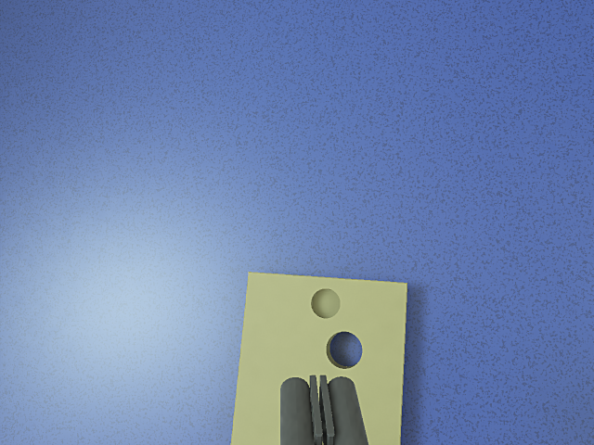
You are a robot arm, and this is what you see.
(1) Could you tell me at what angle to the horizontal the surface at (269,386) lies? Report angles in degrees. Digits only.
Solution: 0
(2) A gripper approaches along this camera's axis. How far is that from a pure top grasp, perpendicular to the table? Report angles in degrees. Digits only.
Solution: 16
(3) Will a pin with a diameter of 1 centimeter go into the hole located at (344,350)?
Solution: Yes
